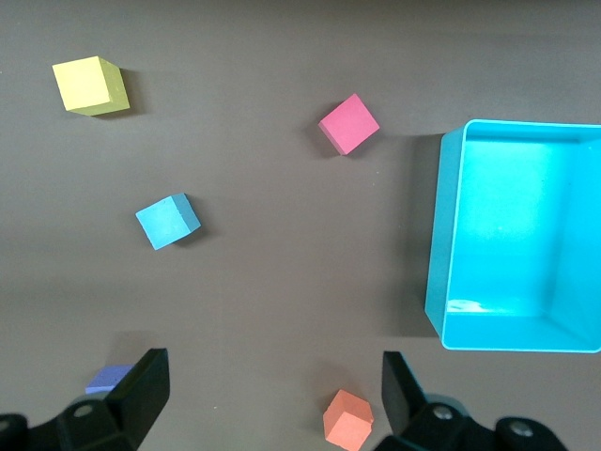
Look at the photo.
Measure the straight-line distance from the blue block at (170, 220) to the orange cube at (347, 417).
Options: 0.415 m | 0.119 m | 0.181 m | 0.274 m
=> 0.415 m
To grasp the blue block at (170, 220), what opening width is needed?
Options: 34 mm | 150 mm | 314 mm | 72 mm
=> 72 mm
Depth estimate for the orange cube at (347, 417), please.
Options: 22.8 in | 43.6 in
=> 22.8 in
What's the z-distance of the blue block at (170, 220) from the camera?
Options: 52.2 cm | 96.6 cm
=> 52.2 cm
